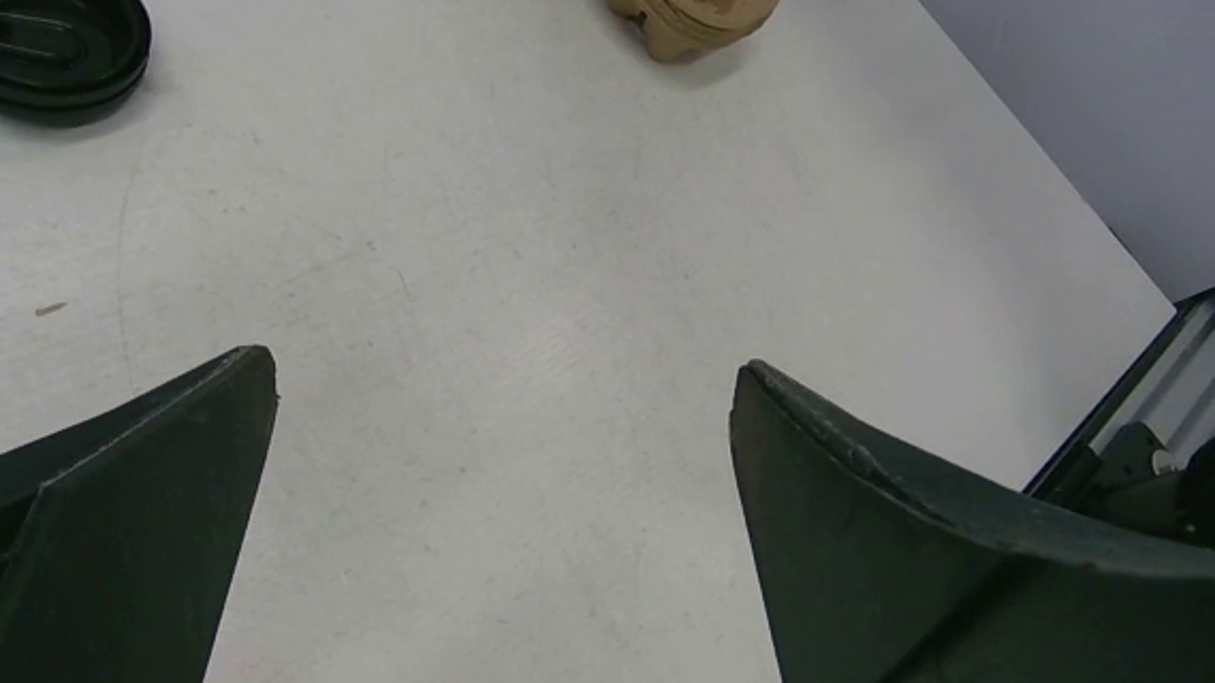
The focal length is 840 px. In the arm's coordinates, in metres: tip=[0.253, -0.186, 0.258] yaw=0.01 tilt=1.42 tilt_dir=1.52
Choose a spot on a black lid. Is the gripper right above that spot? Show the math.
Black lid: at (41, 33)
Where the gripper would land: (303, 588)
Offset right in the image ≈ -0.160 m
Offset up in the image ≈ 0.232 m
Image right, in the arm's axes = (cos(yaw), sin(yaw)) = (cos(0.01), sin(0.01)) = (1.000, 0.010)
Image up, in the arm's axes = (-sin(yaw), cos(yaw)) = (-0.010, 1.000)
Move = offset right × image right + offset up × image up = -0.160 × (1.000, 0.010) + 0.232 × (-0.010, 1.000) = (-0.162, 0.230) m
Goal = tip + move = (0.253, -0.186) + (-0.162, 0.230) = (0.091, 0.044) m
Length of the move = √((-0.162)² + 0.230²) = 0.281 m
Lined up (within 0.02 m)? 0.281 ≥ 0.02, so no
